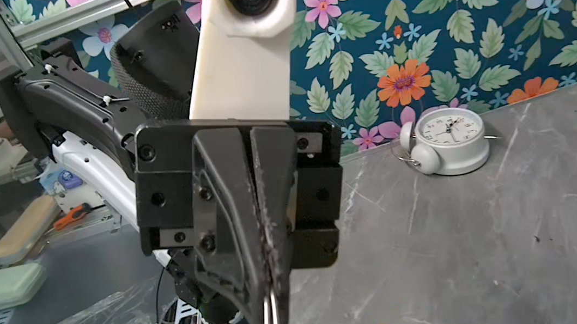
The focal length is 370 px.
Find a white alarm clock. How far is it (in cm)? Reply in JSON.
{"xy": [449, 152], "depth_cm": 58.6}
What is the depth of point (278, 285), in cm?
10.8
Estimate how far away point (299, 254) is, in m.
0.185
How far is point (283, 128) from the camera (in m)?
0.165
